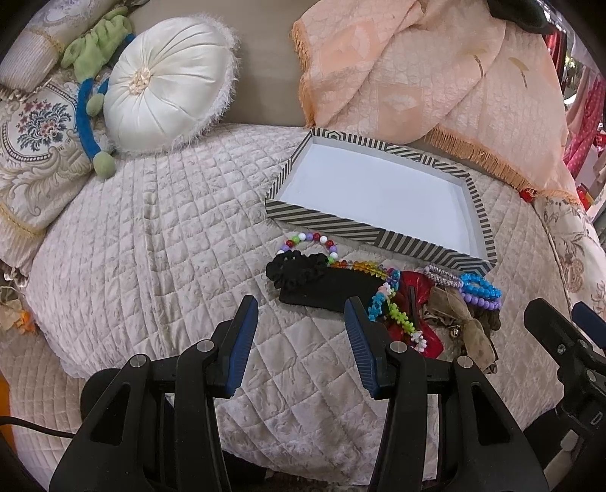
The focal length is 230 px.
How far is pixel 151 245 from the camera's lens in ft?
0.911

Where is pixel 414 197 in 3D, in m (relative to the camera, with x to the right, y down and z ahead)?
(0.191, -0.084, 0.351)

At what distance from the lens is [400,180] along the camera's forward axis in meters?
0.376

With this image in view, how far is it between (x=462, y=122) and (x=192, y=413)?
0.589m

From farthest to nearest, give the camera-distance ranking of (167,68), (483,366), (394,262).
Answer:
(167,68) > (394,262) > (483,366)

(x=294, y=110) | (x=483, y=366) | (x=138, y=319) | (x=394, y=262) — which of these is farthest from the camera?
(x=294, y=110)

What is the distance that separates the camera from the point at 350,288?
222 mm

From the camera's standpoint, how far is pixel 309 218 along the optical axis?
0.944 ft

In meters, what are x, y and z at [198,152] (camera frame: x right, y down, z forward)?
(-0.213, -0.202, 0.429)

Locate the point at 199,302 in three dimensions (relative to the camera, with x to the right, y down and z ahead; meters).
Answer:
(-0.111, 0.059, 0.236)

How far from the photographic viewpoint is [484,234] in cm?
28.1

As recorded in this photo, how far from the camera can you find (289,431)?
165mm

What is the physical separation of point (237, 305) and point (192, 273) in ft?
0.240

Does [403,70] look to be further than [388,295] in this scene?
Yes

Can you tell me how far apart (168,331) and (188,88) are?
1.463 feet

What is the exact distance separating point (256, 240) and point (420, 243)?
0.204m

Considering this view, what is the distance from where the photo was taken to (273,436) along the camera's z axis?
163 mm

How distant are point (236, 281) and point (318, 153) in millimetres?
286

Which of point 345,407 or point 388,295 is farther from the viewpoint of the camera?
point 388,295

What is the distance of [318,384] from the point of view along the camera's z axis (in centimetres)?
19.1

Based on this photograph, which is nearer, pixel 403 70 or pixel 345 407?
pixel 345 407

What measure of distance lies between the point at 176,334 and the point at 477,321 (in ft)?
1.052

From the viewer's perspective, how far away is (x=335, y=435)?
163mm
